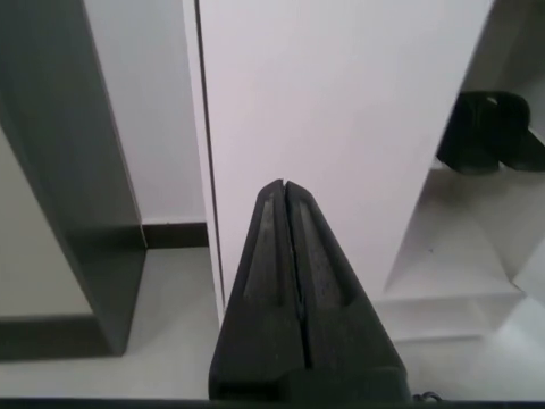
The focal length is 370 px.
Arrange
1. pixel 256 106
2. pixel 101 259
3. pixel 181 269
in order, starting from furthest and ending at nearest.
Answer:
pixel 181 269
pixel 101 259
pixel 256 106

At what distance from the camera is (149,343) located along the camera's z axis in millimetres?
699

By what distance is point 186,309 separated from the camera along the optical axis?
756 mm

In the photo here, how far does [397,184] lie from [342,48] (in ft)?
0.627

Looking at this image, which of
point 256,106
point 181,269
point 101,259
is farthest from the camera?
point 181,269

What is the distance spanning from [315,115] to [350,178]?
10.2cm

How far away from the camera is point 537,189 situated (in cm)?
60.3

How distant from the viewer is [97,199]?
1.940ft

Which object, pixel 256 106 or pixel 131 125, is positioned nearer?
pixel 256 106

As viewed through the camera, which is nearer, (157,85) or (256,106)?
(256,106)

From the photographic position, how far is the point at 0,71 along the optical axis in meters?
0.361

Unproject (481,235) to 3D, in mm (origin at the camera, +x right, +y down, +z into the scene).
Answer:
(397, 60, 727)

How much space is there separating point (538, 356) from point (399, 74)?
0.674 metres

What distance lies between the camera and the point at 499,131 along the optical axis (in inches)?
22.39

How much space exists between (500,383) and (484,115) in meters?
0.479

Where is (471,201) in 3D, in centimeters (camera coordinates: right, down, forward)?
(40.0, -0.5, 77.2)

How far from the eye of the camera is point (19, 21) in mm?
398

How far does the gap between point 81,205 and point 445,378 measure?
69.0 centimetres

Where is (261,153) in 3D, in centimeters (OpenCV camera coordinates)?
(-1.4, -5.8, 43.4)

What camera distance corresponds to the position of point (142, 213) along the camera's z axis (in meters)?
0.828

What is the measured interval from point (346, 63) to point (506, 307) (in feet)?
1.844

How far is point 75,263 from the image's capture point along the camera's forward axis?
509 millimetres
